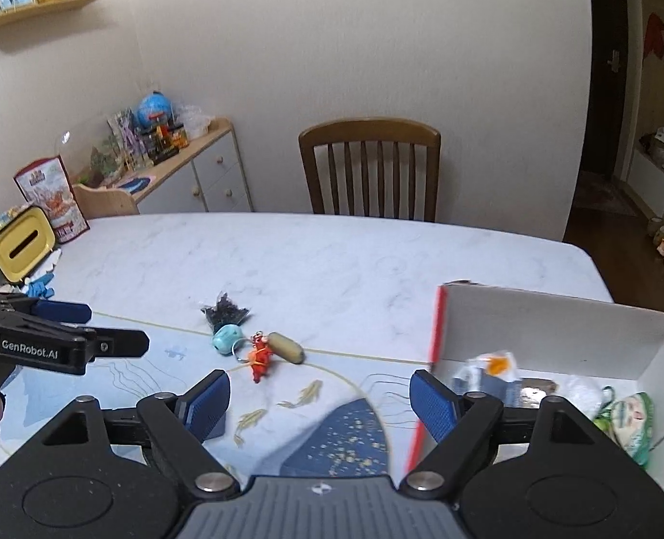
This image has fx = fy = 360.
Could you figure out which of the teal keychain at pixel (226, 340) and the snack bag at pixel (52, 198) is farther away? The snack bag.
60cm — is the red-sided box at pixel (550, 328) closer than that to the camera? Yes.
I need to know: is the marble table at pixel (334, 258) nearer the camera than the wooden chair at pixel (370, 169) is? Yes.
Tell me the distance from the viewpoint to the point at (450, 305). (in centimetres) Approximately 33.1cm.
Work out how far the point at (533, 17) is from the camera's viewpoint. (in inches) Approximately 30.5in.
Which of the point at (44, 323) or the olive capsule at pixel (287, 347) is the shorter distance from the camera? The point at (44, 323).
